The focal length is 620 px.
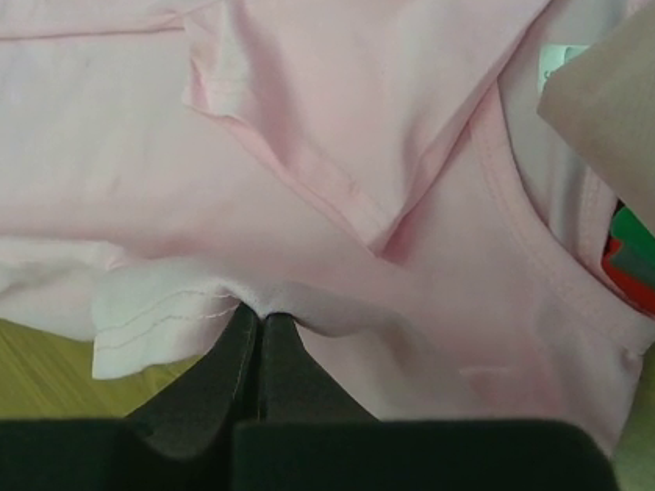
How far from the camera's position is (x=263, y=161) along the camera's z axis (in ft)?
1.020

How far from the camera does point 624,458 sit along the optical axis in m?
0.237

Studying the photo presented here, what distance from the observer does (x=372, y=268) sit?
0.285 meters

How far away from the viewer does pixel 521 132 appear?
0.253m

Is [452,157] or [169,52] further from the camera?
[169,52]

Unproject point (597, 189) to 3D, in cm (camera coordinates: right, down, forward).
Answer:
(10.2, -2.1, 23.8)

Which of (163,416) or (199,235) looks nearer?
(163,416)

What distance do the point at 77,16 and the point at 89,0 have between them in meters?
0.014

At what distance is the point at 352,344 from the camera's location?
0.162m

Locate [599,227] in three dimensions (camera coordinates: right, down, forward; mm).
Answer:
(103, -7, 238)

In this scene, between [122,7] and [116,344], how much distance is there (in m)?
0.236

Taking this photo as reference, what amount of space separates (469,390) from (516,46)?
0.140 metres

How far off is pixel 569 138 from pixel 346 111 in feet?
0.414

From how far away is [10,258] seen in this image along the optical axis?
367 mm

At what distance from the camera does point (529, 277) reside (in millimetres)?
249

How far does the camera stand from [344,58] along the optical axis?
11.27 inches

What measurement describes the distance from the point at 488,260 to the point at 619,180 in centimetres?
8.9

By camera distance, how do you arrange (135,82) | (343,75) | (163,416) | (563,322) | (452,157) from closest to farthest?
(163,416) → (563,322) → (452,157) → (343,75) → (135,82)

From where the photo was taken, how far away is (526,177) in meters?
0.253

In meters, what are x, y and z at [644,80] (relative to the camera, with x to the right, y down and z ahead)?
(0.082, -0.043, 0.163)

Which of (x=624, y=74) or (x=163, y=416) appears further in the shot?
(x=624, y=74)

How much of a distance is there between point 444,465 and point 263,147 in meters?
0.280

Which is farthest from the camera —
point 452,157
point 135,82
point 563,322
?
point 135,82
